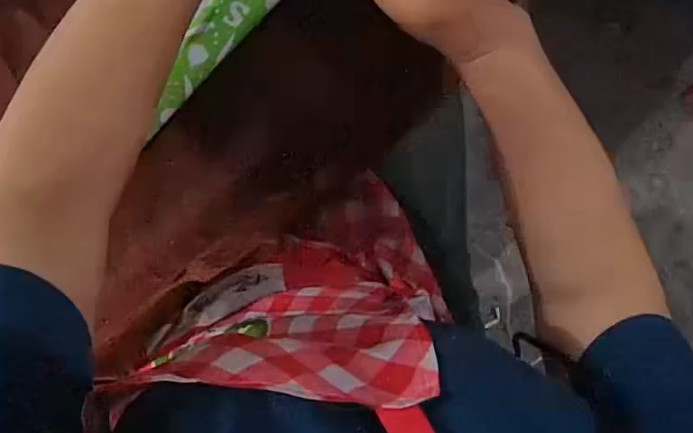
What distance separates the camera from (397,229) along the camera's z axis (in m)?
0.495

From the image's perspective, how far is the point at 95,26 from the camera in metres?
0.213

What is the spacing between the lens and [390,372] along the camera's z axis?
25.2 cm

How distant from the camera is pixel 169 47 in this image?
0.262 m

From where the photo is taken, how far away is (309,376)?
238mm

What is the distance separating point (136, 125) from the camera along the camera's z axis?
263mm

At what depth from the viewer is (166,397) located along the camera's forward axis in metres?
0.227

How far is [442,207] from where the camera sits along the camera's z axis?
1.693 ft
